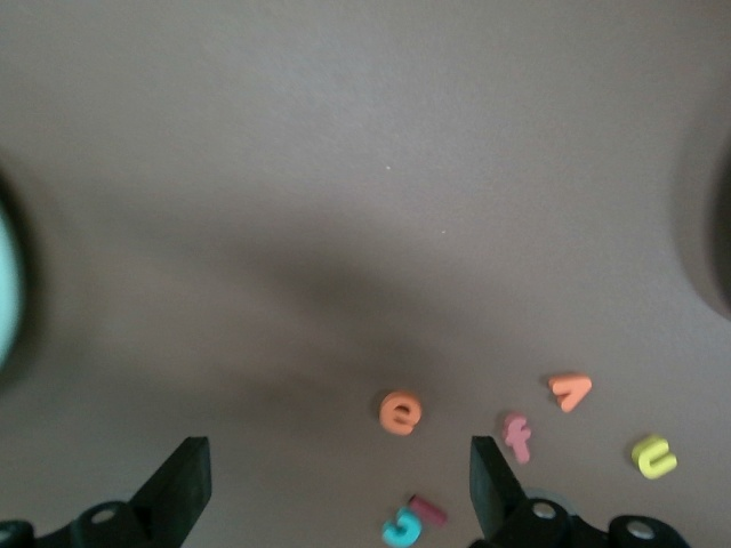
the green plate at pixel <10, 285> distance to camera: 9.2 inches
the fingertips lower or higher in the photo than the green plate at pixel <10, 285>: lower
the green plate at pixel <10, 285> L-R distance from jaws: left by 7.1 inches
